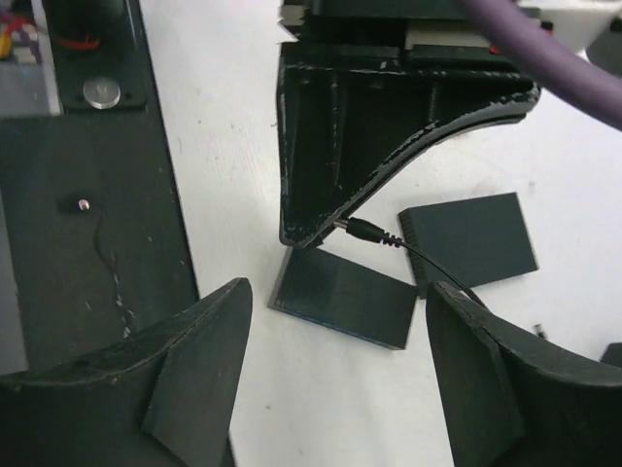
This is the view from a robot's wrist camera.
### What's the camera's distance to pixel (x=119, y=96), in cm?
Maybe 40 cm.

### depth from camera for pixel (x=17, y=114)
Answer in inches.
Close to 15 in.

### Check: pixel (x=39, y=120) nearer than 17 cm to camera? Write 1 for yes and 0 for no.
0

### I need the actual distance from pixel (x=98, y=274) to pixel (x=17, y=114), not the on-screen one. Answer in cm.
They're about 16 cm apart.

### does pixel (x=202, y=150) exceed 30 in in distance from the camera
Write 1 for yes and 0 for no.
0

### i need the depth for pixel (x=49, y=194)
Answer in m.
0.37 m.

